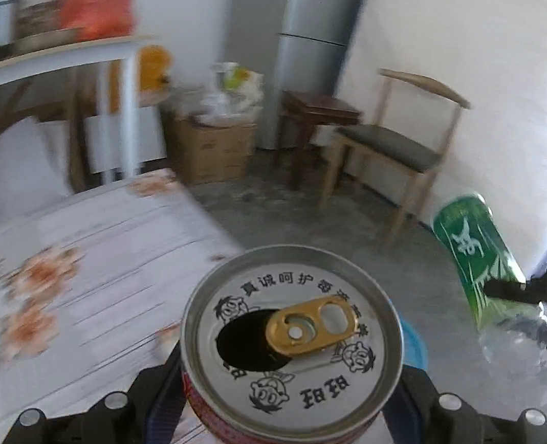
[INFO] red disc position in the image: Not in frame
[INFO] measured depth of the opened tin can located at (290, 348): 7.5 cm
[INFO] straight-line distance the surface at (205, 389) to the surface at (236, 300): 2.8 cm
